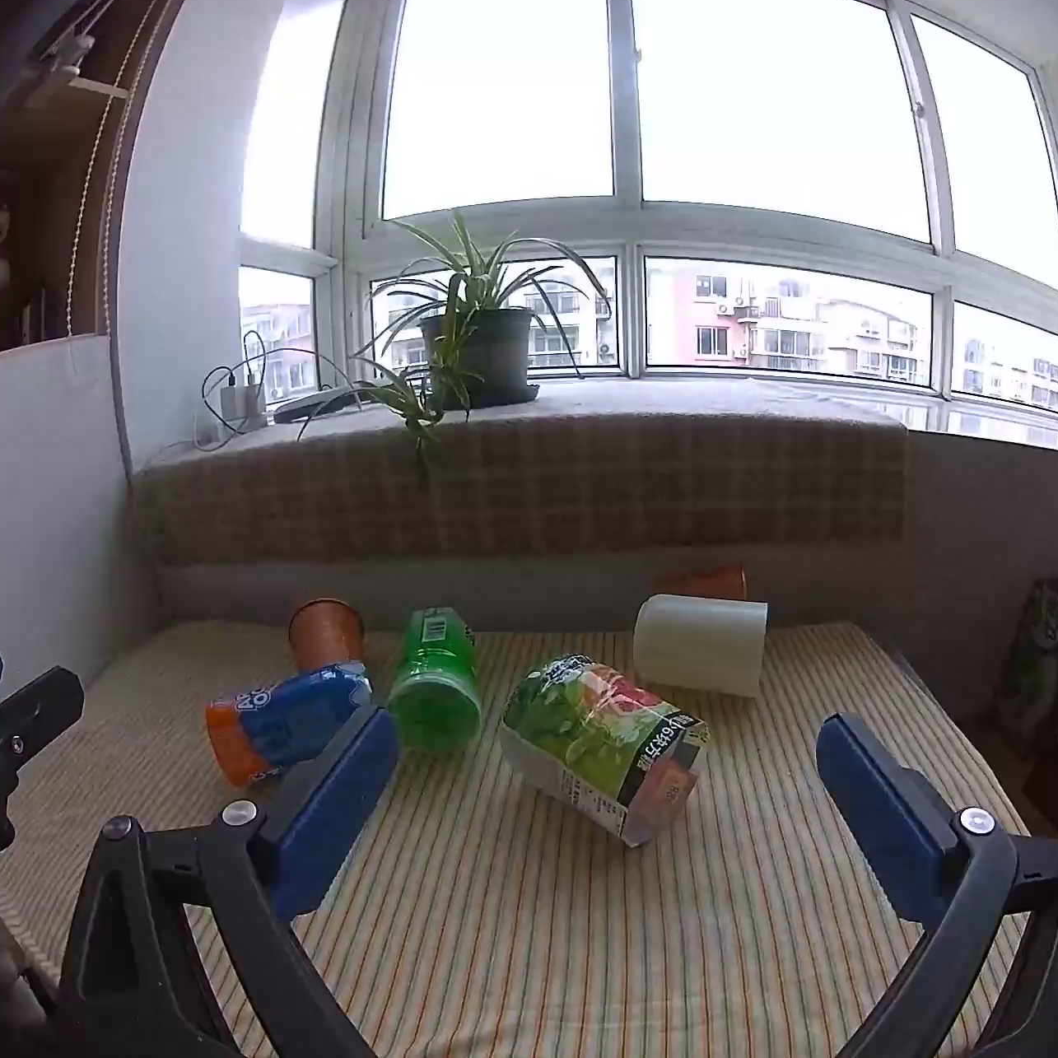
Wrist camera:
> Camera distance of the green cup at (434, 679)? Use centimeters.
30.4 centimeters from the camera.
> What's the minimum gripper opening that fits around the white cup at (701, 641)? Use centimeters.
Close to 6.9 centimeters.
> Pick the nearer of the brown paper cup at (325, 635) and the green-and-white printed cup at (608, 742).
The nearer one is the green-and-white printed cup.
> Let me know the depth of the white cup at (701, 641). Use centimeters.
It's 35.7 centimeters away.
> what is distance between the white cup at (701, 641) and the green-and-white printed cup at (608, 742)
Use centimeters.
It's about 13.9 centimeters.
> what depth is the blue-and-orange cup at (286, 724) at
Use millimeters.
268 millimeters, roughly.
